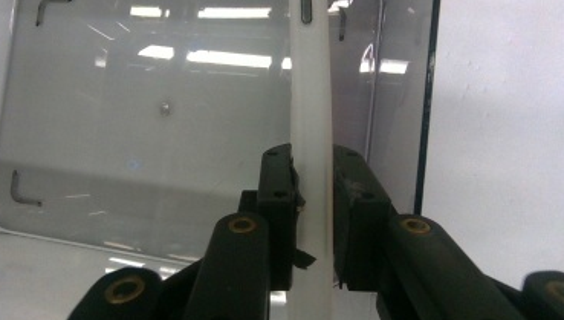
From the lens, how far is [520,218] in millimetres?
158

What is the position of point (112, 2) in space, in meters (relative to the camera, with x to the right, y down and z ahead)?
(-0.102, -0.094, 0.194)

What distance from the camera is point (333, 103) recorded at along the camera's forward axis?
173 mm

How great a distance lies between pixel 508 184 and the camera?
159mm

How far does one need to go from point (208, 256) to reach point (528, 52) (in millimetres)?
178

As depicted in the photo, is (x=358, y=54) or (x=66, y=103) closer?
(x=358, y=54)

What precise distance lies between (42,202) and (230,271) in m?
0.191

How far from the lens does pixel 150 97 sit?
188mm

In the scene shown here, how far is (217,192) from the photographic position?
180 millimetres

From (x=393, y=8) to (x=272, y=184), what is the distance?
13.3 centimetres

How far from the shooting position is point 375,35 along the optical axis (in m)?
0.171

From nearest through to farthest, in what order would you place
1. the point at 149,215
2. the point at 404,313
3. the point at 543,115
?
the point at 404,313, the point at 543,115, the point at 149,215

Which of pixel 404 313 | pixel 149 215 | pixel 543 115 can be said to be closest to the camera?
pixel 404 313

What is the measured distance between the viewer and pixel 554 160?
6.18 inches

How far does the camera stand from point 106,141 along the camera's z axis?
0.191 metres

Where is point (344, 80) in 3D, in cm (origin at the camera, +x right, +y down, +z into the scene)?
(3.2, -4.1, 17.2)

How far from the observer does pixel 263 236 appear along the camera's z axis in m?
0.070

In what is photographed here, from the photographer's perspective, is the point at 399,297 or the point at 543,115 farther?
the point at 543,115

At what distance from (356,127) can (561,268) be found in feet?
0.372

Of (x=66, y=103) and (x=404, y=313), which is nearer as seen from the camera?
(x=404, y=313)

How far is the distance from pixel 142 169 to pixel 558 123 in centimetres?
21.2

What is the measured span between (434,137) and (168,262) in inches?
6.08

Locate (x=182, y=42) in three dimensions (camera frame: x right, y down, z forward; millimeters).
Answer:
(-56, -67, 186)
